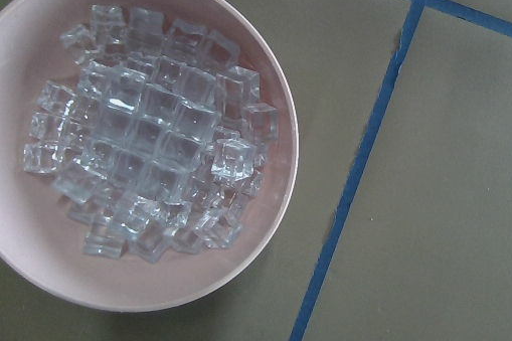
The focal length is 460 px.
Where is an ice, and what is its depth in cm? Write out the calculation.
Pixel: (56, 98)
Edge pixels: (42, 91), (69, 105)
Span in pixels = sqrt((69 - 42)^2 + (105 - 91)^2) = 30 px
Real span: about 2.1 cm
Depth = focal length * real span / span in pixels = 460 * 2.1 / 30 = 32.2 cm
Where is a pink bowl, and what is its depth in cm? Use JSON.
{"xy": [41, 241], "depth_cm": 30.7}
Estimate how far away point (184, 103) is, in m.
0.31
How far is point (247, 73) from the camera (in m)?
0.32
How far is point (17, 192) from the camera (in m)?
0.31
